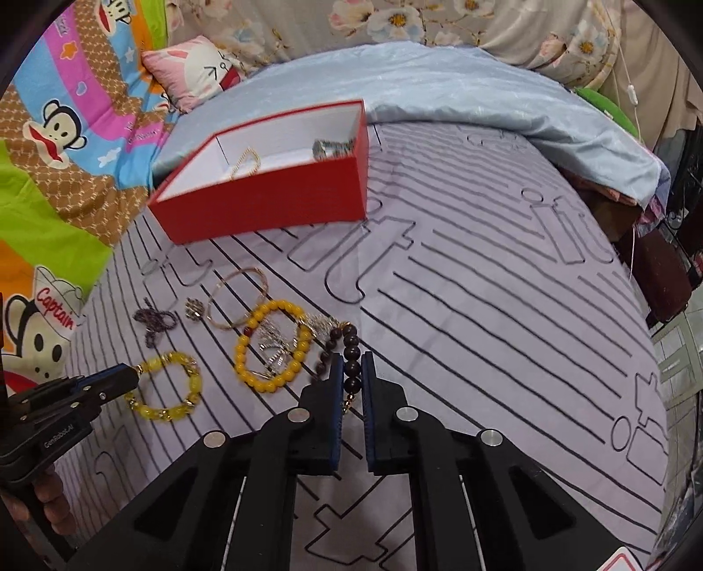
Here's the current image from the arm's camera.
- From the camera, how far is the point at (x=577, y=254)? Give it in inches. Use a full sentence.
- The point at (x=577, y=254) lies at roughly 7.1 inches from the camera.
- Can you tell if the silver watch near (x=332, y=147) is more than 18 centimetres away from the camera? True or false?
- True
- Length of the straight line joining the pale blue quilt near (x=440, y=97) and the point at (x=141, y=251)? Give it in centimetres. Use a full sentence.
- Measured in 3D, the distance from the pale blue quilt near (x=440, y=97) to the point at (x=141, y=251) is 52.2 centimetres.
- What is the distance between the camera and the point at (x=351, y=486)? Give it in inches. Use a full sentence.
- The z-distance from the camera to the point at (x=351, y=486) is 5.0 inches.
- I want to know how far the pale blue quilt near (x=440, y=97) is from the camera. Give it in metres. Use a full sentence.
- The distance between the lens and the pale blue quilt near (x=440, y=97) is 0.357 metres.
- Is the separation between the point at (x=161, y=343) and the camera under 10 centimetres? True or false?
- False
